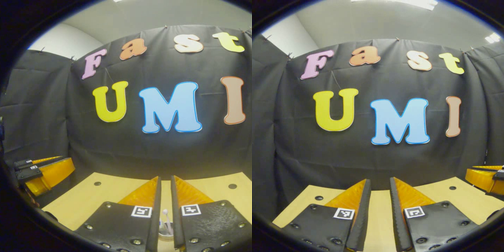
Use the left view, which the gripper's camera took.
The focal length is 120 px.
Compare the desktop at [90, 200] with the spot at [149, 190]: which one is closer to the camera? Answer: spot at [149, 190]
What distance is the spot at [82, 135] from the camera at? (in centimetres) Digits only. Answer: 88.4
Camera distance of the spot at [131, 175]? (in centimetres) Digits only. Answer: 71.4
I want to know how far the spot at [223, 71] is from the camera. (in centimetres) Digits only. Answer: 37.9
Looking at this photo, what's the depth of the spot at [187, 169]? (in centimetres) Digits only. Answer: 53.3
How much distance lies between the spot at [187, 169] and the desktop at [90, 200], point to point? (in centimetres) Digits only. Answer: 58.6
